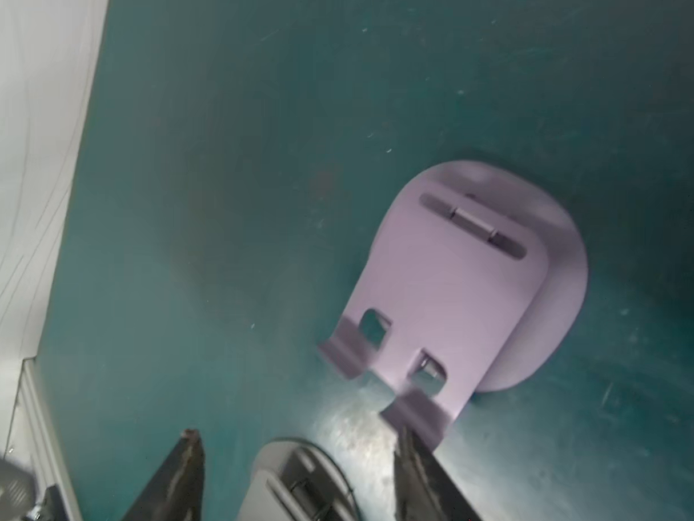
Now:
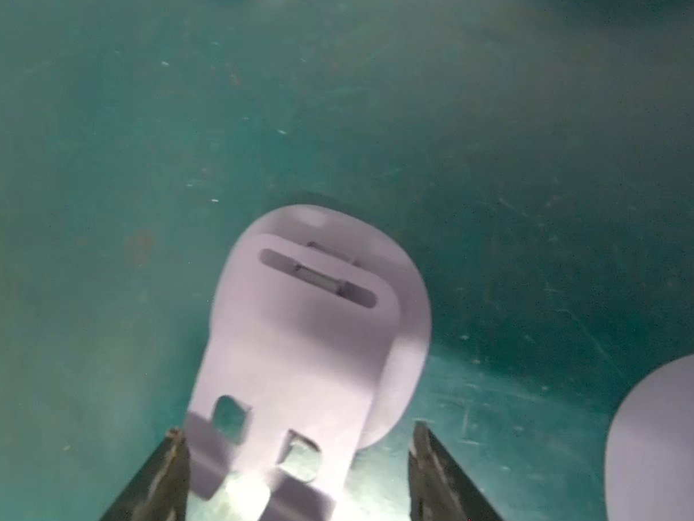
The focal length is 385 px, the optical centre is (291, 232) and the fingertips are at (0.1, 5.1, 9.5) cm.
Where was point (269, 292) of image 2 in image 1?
[423, 231]
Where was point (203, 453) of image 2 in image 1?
[349, 349]
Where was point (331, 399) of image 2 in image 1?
[464, 333]
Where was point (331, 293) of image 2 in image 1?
[481, 240]
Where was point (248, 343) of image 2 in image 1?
[398, 271]
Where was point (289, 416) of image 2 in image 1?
[424, 338]
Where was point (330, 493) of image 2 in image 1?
[448, 410]
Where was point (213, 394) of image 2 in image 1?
[363, 306]
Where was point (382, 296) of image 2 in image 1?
[533, 251]
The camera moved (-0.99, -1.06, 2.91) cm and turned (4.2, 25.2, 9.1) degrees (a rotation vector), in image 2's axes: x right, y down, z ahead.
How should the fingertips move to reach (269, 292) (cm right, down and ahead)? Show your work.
In image 1: (423, 231)
Lens distortion: small, but non-square pixels can throw off triangulation
Depth by eye ≈ 13.2 cm
Right of the camera ≈ -0.8 cm
Down from the camera ≈ 1.9 cm
Offset = (right, down, depth) − fingertips = (-0.8, 1.9, 13.2) − (0.1, 5.1, 9.5) = (-0.9, -3.2, 3.7) cm
Between the fingers? no
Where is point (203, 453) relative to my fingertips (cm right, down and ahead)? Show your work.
In image 1: (349, 349)
Lens distortion: small
With the camera's turn undone = (349, 349) rotated by (-4.2, -25.2, -9.1) degrees = (198, 386)
Shift in y = 386 − 453 = -67 px
Pixels from centre = 386 − 232 = 154 px
Depth = (focal length × move down − pixels from centre × move ahead) / shift = (385 × (-1.06) − 154 × 2.91) / (-67) = (-408.1 − 448.14) / (-67) = -856.24 / (-67) = 12.8 cm
Right of the camera ≈ -2.9 cm
Down from the camera ≈ 6.9 cm
Offset = (right, down, depth) − fingertips = (-2.9, 6.9, 12.8) − (0.1, 5.1, 9.5) = (-3.0, 1.8, 3.3) cm
Between the fingers? no
